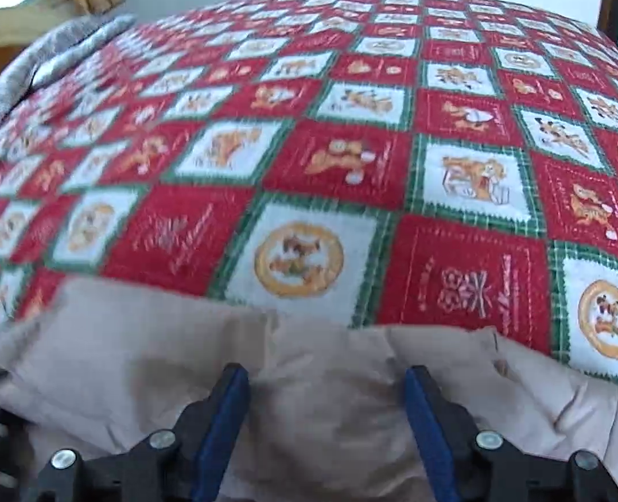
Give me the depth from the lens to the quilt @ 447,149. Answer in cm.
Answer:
Approximately 25.3 cm
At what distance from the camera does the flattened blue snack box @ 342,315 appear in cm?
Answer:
No flattened blue snack box visible
